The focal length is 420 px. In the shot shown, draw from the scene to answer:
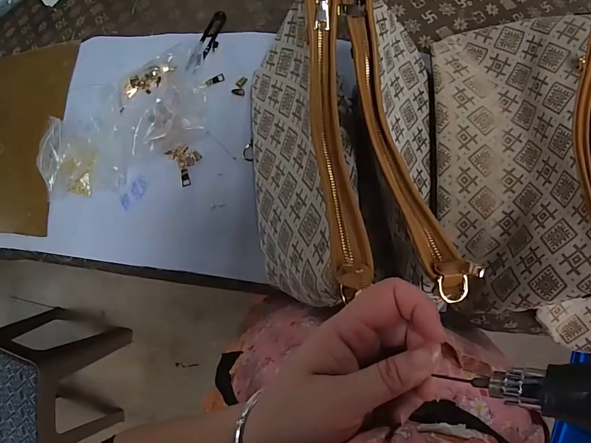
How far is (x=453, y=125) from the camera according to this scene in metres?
0.43

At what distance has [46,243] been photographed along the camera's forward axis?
1.825 feet

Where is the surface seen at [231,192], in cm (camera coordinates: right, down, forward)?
(-8.1, -3.8, 53.1)

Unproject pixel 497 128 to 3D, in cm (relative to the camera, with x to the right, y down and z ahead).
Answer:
(22.2, -11.2, 42.8)

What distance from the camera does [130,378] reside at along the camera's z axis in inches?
49.42

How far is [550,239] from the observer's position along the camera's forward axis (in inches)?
13.49

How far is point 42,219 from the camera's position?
1.803 ft

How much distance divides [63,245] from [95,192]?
9.4 cm

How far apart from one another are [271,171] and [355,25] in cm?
18.0

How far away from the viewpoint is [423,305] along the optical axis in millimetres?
200

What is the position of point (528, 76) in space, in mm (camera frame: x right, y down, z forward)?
(248, -170, 394)

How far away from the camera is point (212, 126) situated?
21.24 inches

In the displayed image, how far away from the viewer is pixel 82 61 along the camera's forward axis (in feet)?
1.88

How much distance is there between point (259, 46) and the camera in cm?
55.8
